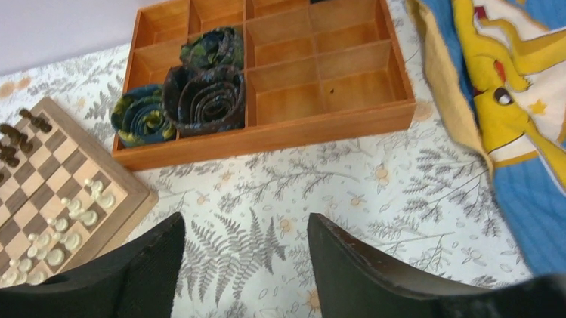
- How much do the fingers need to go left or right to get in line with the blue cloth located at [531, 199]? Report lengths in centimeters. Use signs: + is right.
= 25.3
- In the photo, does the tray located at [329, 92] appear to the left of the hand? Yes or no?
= no
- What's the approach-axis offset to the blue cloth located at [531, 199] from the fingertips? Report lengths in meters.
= 0.091
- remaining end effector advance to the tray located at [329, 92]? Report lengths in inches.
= 10.2
